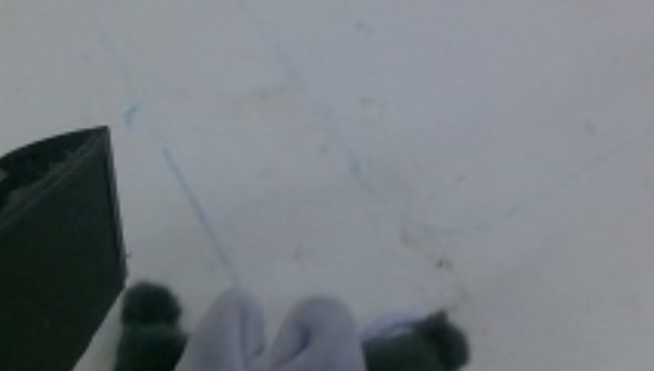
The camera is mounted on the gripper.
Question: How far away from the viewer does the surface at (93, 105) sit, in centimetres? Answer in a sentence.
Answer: The range from the camera to the surface at (93, 105) is 22.9 centimetres.

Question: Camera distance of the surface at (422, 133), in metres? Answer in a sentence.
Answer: Looking through the camera, the surface at (422, 133) is about 0.239 metres away.

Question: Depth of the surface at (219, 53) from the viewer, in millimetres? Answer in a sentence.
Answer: The z-distance from the camera to the surface at (219, 53) is 244 millimetres.

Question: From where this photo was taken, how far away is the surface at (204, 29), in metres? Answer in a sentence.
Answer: Measured from the camera, the surface at (204, 29) is 0.248 metres away.

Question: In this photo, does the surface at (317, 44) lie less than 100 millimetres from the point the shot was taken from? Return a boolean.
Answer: false

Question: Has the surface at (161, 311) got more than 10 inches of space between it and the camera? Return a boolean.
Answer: false

